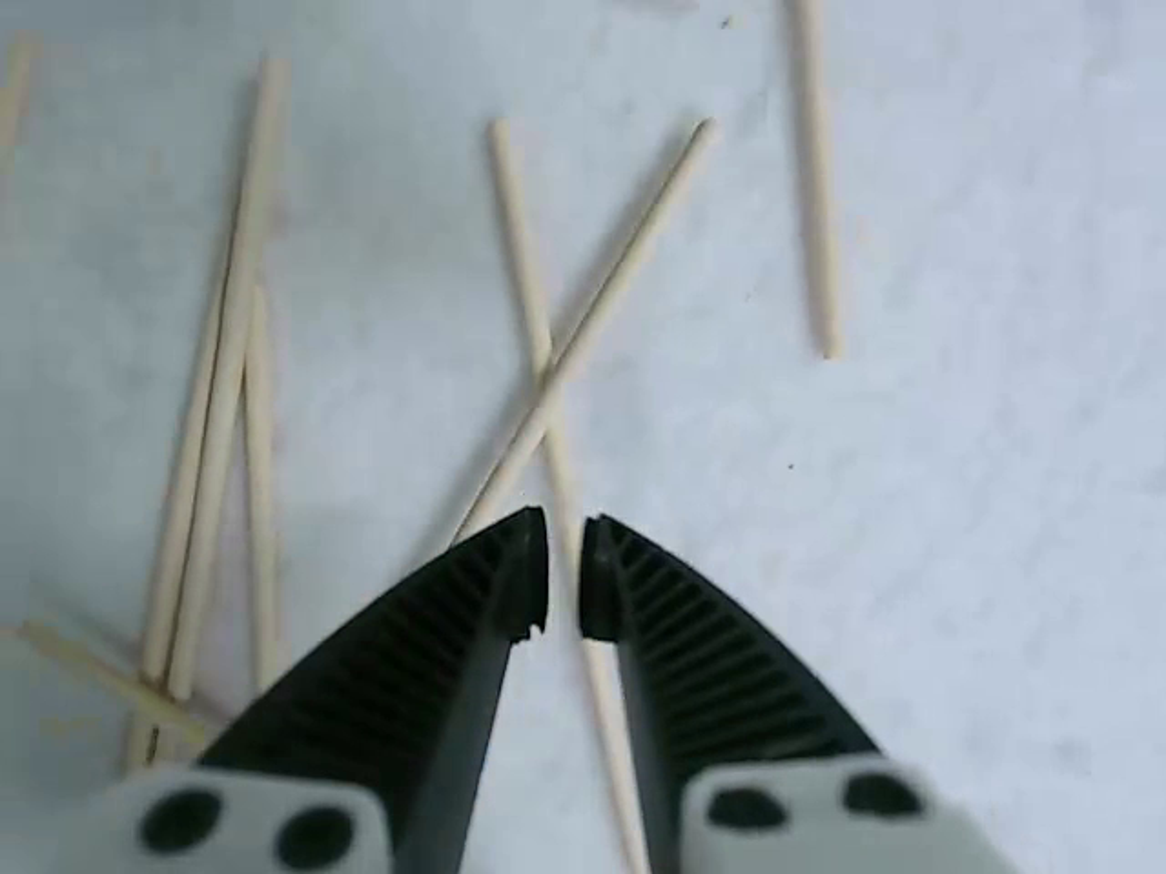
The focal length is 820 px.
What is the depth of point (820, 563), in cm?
19.5
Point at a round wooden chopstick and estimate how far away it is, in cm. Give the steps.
Location: (257, 195)
Edges: (176, 699), (277, 61)
Size in pixels = √((277 - 176)² + (699 - 61)²) = 646 px
Physical size ≈ 14.6 cm
Depth = focal length · physical size / size in pixels = 820 · 14.6 / 646 = 18.5 cm
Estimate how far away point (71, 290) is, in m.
0.180
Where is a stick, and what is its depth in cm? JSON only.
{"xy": [529, 436], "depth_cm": 18.7}
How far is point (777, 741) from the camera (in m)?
0.087
